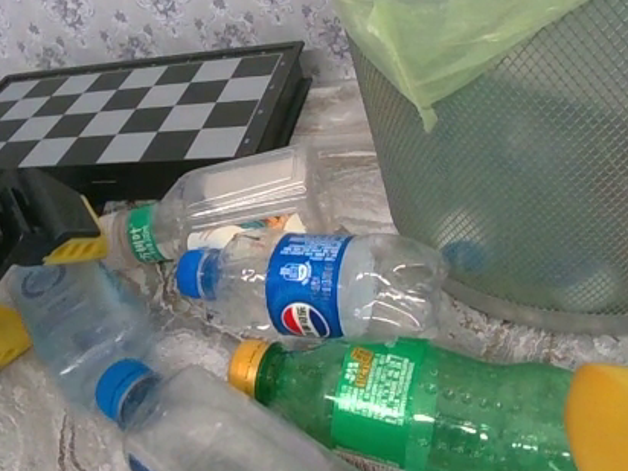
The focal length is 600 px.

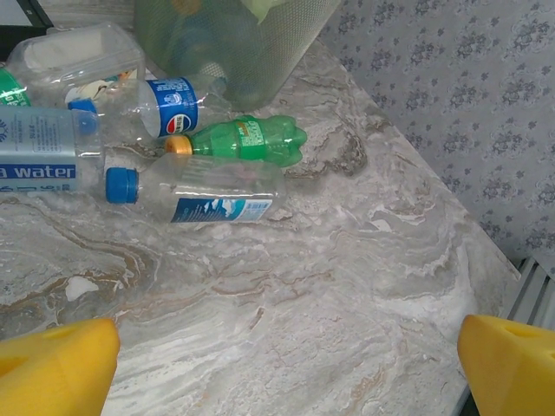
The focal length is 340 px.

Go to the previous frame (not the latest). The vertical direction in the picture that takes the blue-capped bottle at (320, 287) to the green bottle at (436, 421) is down.
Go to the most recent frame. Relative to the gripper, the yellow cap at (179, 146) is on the left.
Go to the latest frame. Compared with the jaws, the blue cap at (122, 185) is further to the left in the image.
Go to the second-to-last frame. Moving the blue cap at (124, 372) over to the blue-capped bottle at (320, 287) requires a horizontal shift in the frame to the right.
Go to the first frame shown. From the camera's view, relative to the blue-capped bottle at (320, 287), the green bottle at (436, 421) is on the right.
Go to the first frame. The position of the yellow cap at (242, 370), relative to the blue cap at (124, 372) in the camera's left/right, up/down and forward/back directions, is 2.4 in to the right, 0.3 in up and 0.7 in back.
